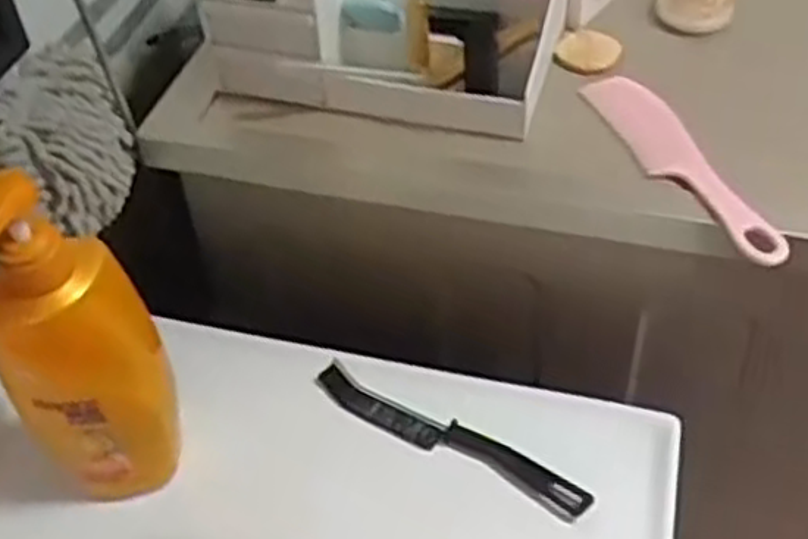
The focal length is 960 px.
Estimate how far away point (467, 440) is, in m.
0.651
